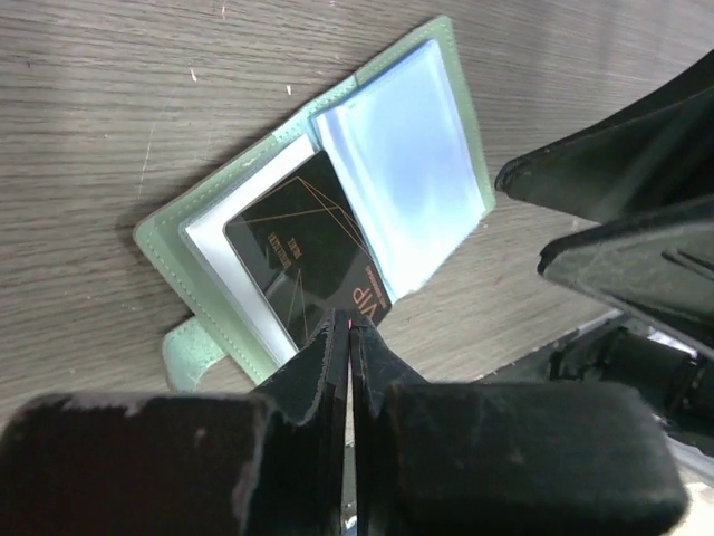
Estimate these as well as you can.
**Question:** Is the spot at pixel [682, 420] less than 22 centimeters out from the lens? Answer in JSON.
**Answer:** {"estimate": false}

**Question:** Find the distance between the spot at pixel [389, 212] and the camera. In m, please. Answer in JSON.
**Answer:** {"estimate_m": 0.196}

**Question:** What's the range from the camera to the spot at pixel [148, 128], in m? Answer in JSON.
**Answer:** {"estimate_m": 0.134}

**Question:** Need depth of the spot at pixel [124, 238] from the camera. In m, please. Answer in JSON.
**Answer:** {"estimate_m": 0.138}

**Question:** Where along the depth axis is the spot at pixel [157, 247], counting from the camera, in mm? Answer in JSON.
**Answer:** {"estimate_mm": 145}

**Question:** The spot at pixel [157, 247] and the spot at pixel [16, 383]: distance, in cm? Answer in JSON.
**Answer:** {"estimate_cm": 5.7}

